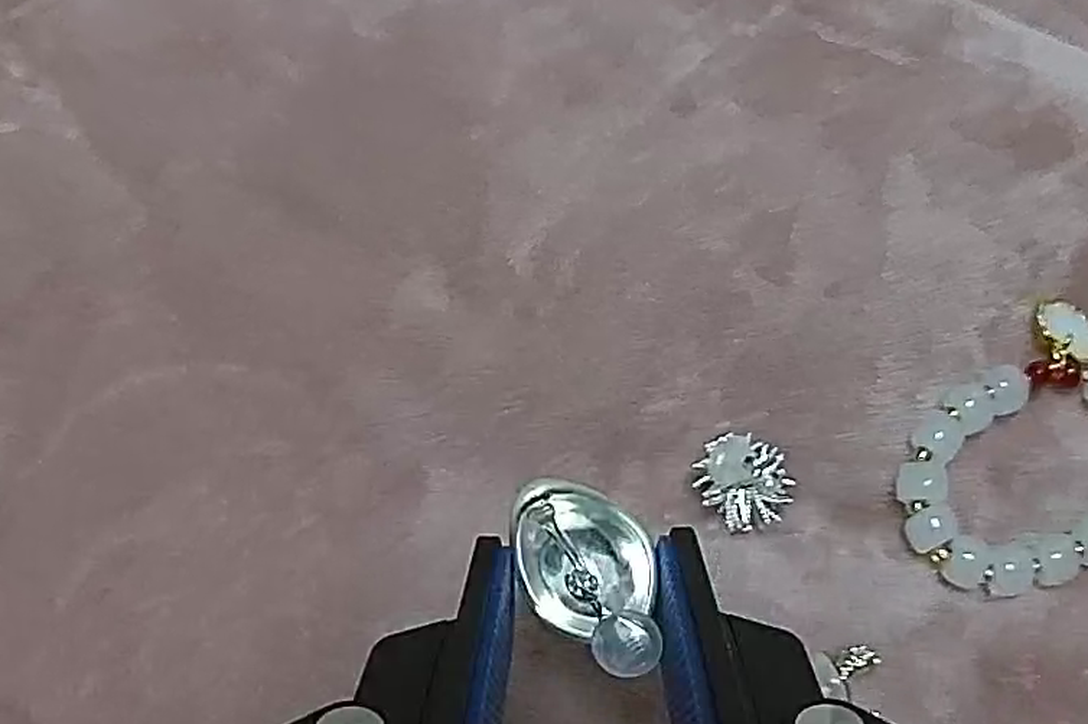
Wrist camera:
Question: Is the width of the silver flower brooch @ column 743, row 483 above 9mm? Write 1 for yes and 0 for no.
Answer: 1

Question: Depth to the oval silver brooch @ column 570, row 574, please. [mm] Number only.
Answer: 116

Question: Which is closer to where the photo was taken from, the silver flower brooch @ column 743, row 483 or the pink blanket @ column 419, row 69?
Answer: silver flower brooch

